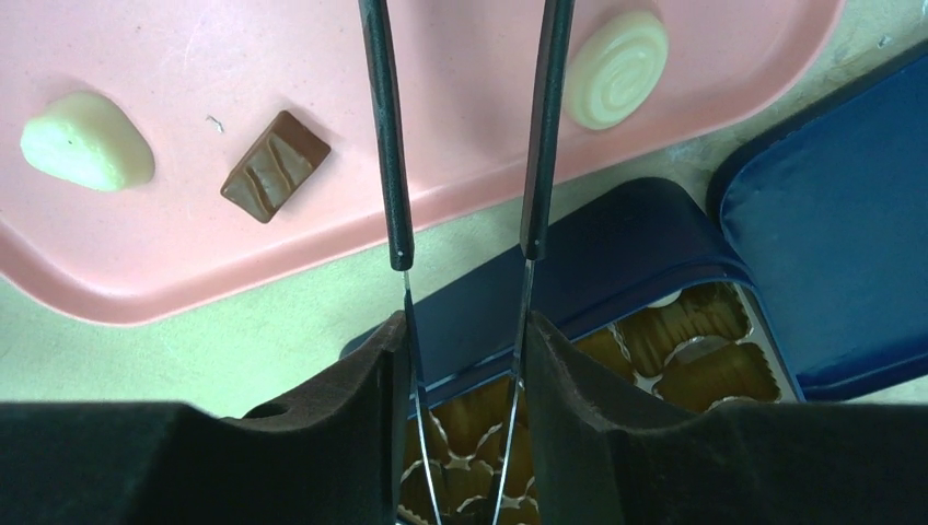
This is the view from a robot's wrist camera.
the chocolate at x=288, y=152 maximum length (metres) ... 0.036
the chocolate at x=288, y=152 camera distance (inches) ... 6.1
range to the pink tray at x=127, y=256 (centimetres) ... 19.3
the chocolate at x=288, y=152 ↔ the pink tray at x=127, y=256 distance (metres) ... 0.096
